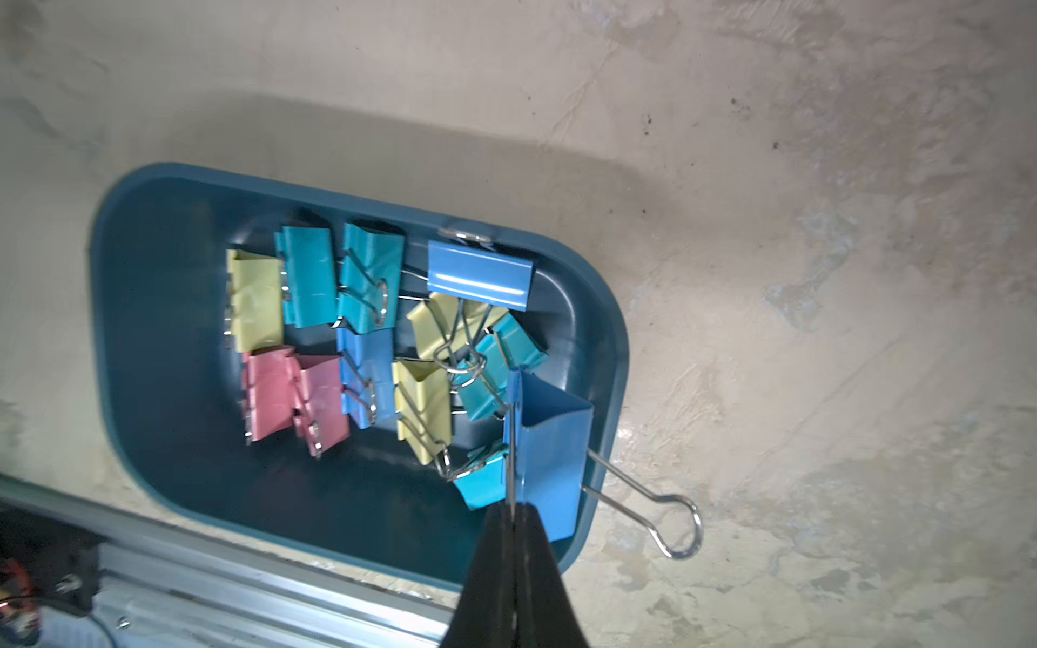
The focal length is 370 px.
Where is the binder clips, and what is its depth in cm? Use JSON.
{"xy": [365, 281], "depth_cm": 19.5}
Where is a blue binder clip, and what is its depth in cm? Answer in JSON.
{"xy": [553, 448], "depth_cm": 12.1}
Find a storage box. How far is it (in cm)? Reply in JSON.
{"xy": [157, 347], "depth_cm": 19.7}
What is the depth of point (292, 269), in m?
0.198
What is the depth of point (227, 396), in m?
0.236
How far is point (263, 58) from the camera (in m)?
0.204
